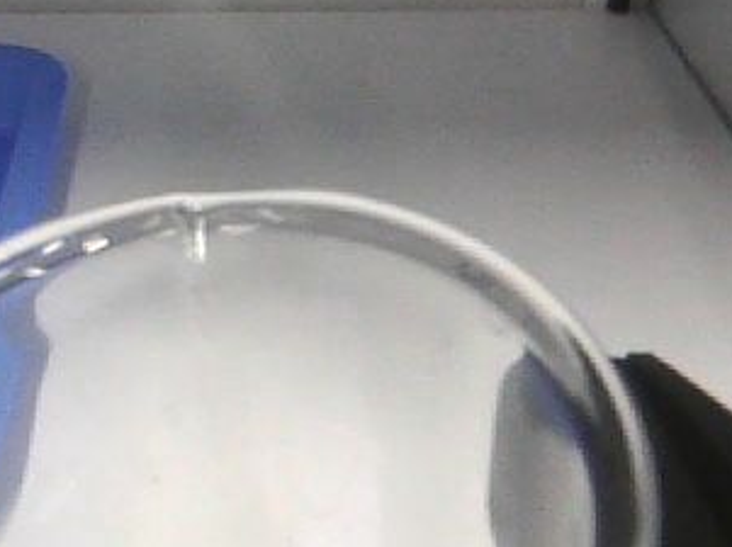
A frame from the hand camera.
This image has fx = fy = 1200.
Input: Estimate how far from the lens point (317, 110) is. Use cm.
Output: Around 51.6 cm.
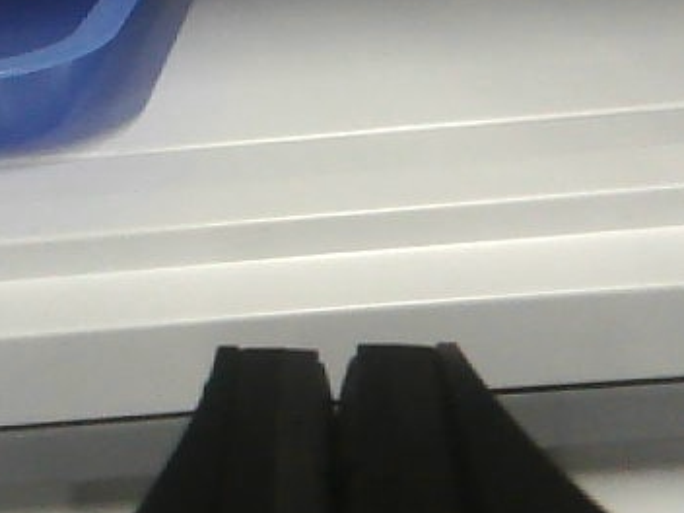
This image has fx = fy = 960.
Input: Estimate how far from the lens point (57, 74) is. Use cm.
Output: Around 27.0 cm.
